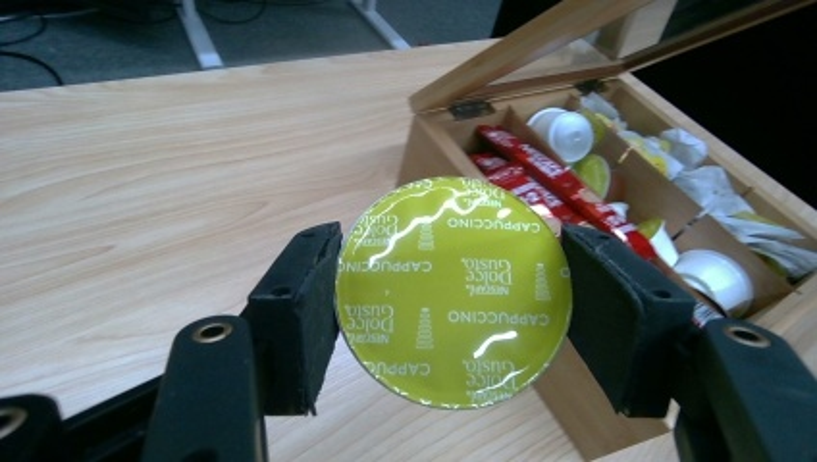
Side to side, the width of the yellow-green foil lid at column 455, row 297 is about 46 mm.
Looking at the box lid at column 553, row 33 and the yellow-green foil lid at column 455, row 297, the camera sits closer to the yellow-green foil lid.
